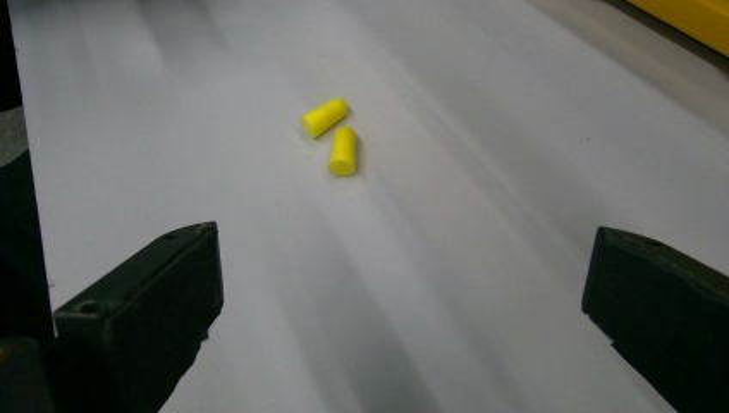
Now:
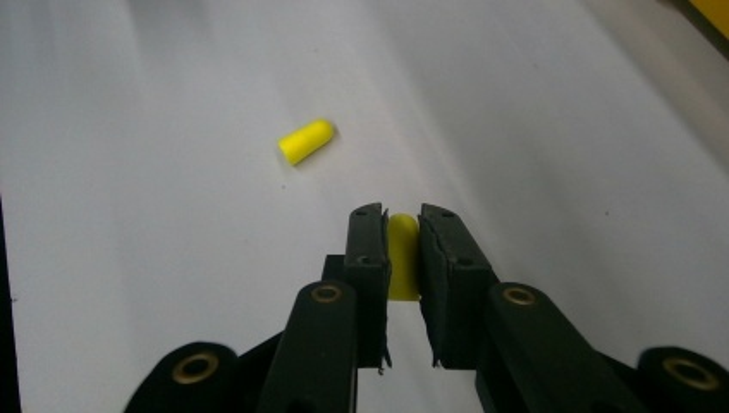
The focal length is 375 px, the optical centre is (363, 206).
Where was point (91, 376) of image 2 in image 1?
hidden
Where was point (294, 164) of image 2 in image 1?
[316, 137]
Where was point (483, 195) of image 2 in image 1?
[485, 141]
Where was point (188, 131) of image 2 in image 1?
[214, 125]
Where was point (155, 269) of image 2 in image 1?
hidden
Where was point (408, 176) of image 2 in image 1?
[418, 135]
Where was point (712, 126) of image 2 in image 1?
[655, 72]
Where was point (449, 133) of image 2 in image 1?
[447, 100]
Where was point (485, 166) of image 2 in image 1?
[482, 119]
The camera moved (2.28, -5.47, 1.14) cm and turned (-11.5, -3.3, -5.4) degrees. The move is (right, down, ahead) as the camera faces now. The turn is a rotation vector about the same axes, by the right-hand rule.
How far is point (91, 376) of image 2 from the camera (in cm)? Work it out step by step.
In image 1: hidden, so can't triangulate
Depth ≈ 15.2 cm
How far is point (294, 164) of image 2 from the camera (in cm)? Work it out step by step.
In image 1: (316, 137)
Lens distortion: small
Corrected for the turn = (316, 137) rotated by (11.5, 3.3, 5.4) degrees = (346, 52)
Disparity in y = 52 - 164 = -112 px
Pixels from centre = 52 - 206 = -154 px
Depth = (focal length × move down - pixels from centre × move ahead) / disparity = (375 × (-5.47) - (-154) × 1.14) / (-112) = (-2051.25 - (-175.56)) / (-112) = -1875.69 / (-112) = 16.7 cm
